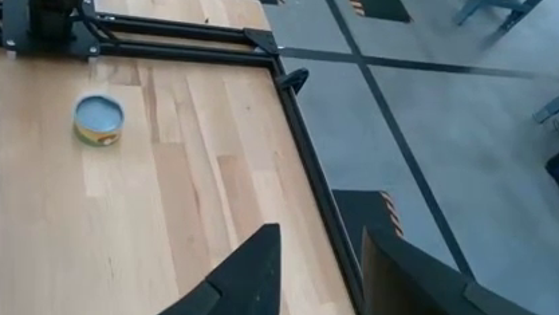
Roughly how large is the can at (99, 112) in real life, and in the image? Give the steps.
Actual size ≈ 7.0 cm
Endpoints: (99, 95), (99, 145)
Apparent size = 145 - 95 = 50 px
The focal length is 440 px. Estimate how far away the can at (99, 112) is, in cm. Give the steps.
Depth = focal length × actual size / apparent size = 440 × 7.0 / 50 = 61.6 cm
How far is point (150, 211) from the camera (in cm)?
57.4
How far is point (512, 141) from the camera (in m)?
2.70
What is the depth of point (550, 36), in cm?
379.5
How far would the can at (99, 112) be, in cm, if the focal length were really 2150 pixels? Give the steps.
Depth = focal length × actual size / apparent size = 2150 × 7.0 / 50 = 301.0 cm
